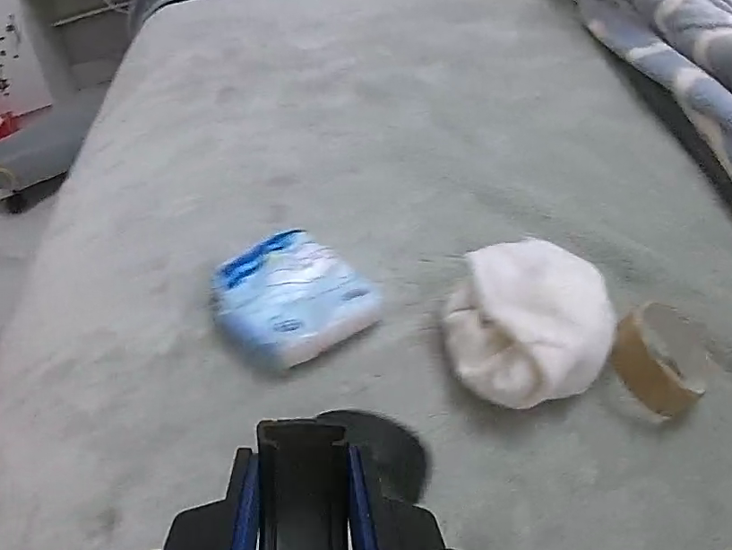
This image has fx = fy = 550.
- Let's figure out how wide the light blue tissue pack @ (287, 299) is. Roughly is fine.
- Approx. 6 cm.
